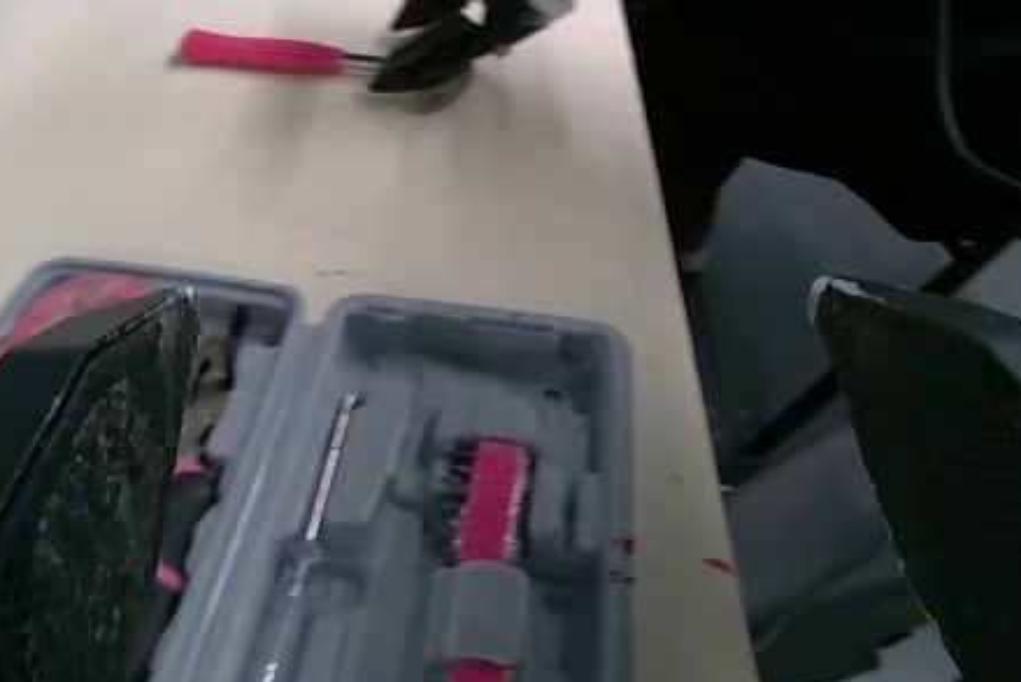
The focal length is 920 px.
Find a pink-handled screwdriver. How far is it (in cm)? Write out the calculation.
Location: (219, 50)
Edges: (183, 46), (375, 66)
Span in pixels = √((375 − 183)² + (66 − 46)²) = 193 px
True span ≈ 11.5 cm
Depth = focal length × true span / span in pixels = 920 × 11.5 / 193 = 54.8 cm
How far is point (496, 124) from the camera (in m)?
0.482
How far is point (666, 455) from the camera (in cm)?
32.0
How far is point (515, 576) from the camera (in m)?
0.268
